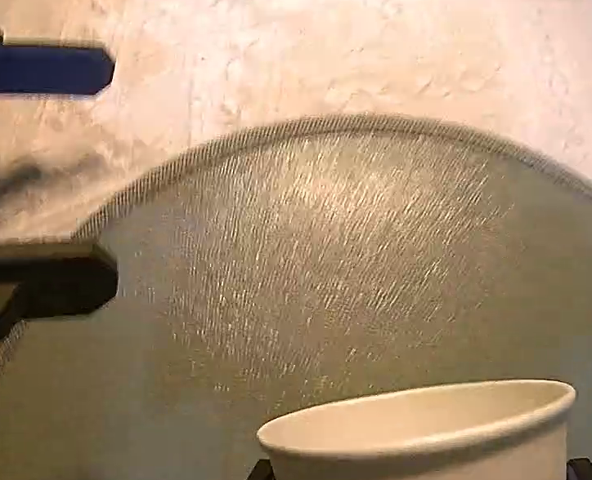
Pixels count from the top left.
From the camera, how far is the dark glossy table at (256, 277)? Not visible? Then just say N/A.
N/A
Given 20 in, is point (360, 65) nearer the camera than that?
yes
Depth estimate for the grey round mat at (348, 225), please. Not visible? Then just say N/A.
roughly 6.6 in
